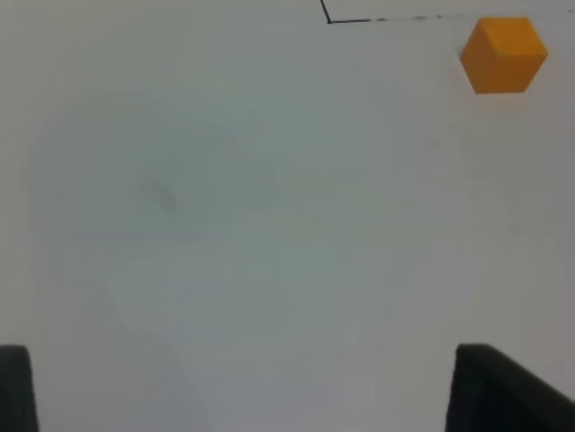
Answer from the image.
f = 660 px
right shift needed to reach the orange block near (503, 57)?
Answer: Yes
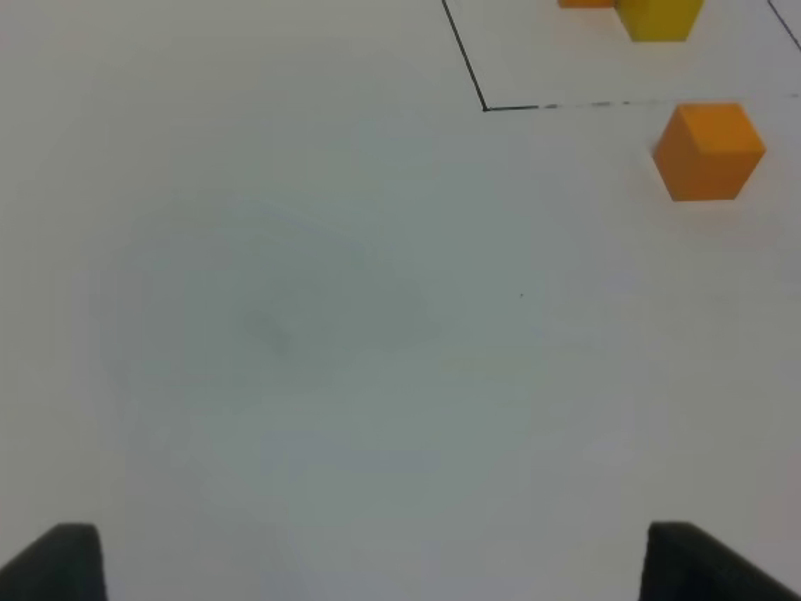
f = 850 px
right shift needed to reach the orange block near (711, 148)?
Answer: Yes
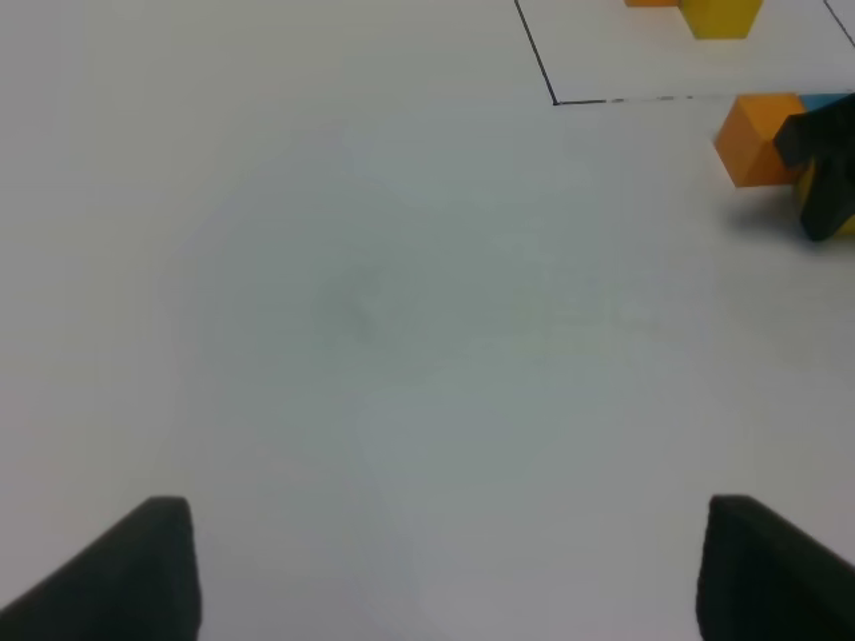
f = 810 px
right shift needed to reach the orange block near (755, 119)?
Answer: Yes
